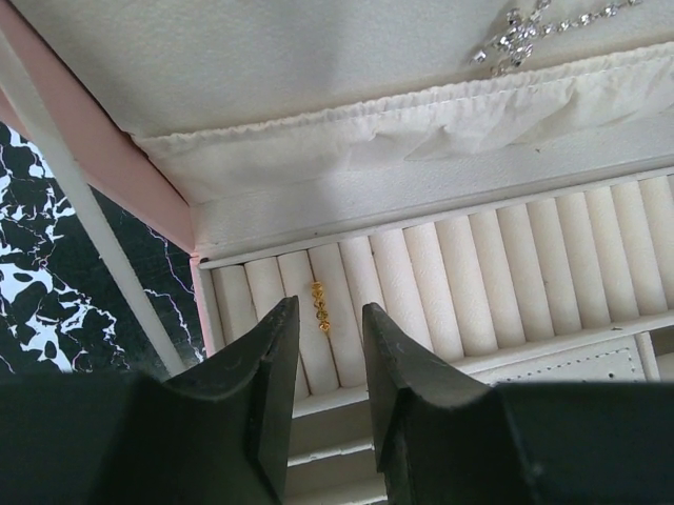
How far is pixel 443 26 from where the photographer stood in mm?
96

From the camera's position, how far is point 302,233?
15.7 cm

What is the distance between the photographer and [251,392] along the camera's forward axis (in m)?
0.066

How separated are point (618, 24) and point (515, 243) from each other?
3.52 inches

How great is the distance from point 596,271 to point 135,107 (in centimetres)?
18.6

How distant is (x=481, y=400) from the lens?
0.039m

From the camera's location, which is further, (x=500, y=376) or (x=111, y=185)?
(x=500, y=376)

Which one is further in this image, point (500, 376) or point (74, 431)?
point (500, 376)

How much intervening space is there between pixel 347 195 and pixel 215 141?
0.196 ft

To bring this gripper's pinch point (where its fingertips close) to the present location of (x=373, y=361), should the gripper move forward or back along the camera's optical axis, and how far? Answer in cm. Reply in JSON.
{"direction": "back", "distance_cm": 4.1}

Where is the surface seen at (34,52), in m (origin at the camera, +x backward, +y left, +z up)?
(-0.073, 0.055, 0.037)

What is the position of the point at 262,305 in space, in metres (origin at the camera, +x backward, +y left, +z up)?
(-0.166, 0.031, -0.020)

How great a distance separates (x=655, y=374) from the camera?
0.546 ft

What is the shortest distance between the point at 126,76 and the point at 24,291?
197mm

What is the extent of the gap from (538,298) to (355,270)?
3.16 inches

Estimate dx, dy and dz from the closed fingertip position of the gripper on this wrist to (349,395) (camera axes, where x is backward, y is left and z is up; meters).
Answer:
(-0.011, -0.006, -0.035)

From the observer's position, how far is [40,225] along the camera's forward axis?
227 millimetres

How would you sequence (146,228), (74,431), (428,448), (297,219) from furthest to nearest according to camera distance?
(146,228), (297,219), (428,448), (74,431)

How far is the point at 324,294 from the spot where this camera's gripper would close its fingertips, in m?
0.021

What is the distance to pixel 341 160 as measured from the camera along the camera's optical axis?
138mm

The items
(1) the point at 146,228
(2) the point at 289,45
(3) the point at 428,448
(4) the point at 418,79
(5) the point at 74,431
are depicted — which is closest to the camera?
(5) the point at 74,431

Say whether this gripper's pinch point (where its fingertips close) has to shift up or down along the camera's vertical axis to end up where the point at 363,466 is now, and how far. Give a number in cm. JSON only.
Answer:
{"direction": "down", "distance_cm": 7.0}

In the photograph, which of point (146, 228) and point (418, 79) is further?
point (146, 228)

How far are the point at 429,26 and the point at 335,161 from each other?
0.053 meters

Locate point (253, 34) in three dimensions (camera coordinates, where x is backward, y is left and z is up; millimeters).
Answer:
(-85, 18, 46)

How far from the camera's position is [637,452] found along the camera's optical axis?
0.100ft

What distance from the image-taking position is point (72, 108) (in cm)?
8.4
